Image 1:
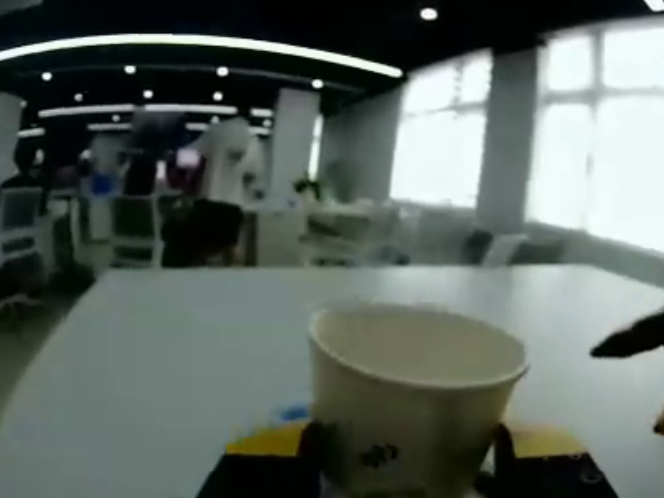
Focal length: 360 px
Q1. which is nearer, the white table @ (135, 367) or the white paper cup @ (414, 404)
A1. Closer: the white paper cup

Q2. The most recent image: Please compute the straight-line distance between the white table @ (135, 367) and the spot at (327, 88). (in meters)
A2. approx 6.10 metres

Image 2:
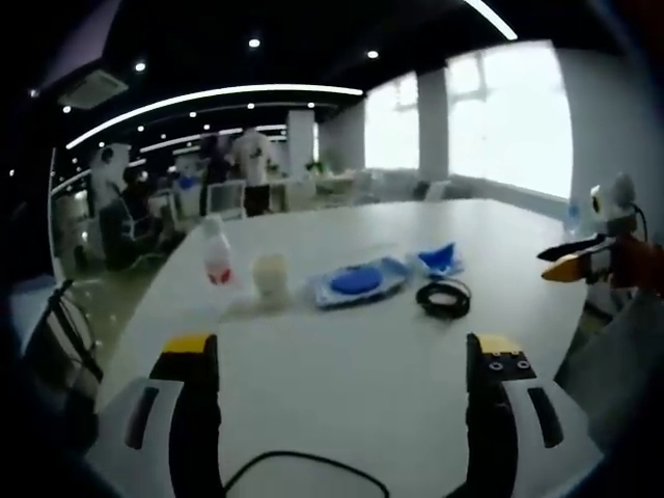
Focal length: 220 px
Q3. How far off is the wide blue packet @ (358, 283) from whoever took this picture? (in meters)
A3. The wide blue packet @ (358, 283) sits about 0.43 metres away.

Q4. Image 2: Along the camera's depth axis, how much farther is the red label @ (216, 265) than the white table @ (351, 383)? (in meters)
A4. 0.09 metres behind.

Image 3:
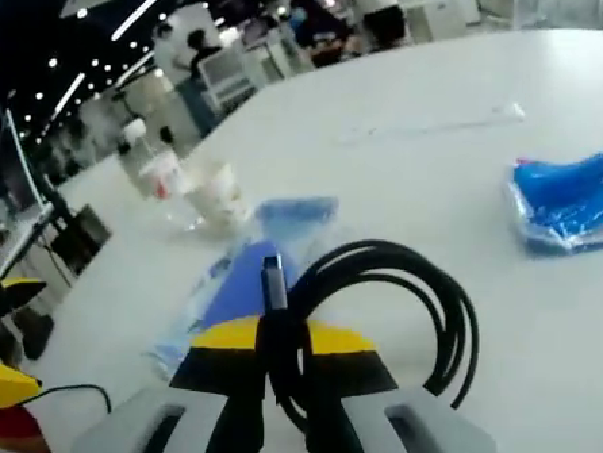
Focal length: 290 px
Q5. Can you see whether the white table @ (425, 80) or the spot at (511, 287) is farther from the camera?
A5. It's the white table @ (425, 80).

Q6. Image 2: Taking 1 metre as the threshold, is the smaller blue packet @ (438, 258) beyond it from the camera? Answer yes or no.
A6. No.

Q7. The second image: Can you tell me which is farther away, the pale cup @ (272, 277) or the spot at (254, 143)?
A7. Looks like the spot at (254, 143).

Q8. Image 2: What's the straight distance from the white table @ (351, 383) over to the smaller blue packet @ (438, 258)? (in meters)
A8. roughly 0.38 metres

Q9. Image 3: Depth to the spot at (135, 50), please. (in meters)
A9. The camera is 3.88 metres from the spot at (135, 50).

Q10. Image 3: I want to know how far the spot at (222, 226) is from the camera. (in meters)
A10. About 0.34 metres from the camera.

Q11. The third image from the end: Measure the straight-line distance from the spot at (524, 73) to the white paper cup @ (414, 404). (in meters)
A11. That's roughly 3.43 metres.

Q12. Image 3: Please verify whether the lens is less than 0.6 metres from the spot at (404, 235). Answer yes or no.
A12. Yes.

